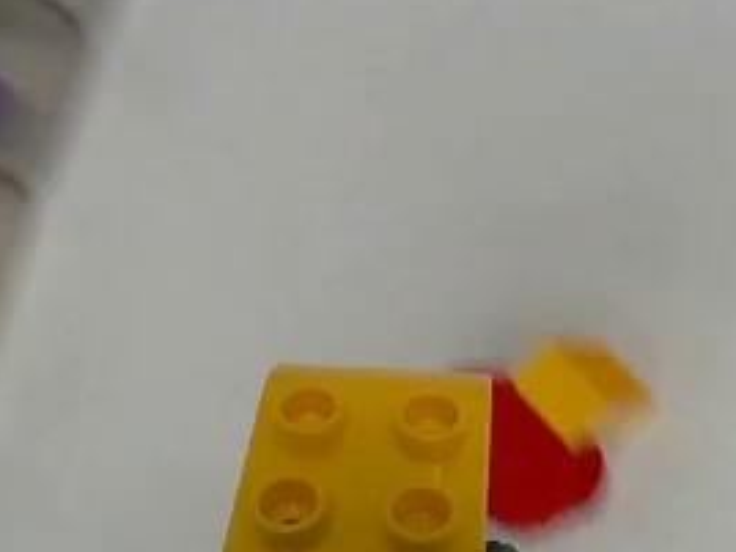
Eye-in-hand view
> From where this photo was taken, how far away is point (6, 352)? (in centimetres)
about 51.3 centimetres
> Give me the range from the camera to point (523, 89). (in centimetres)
about 45.7 centimetres
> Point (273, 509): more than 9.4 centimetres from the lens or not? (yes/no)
yes
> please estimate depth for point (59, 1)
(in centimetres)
about 54.3 centimetres
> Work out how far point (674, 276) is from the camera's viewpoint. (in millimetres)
about 416 millimetres
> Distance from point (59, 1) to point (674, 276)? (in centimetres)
about 32.0 centimetres
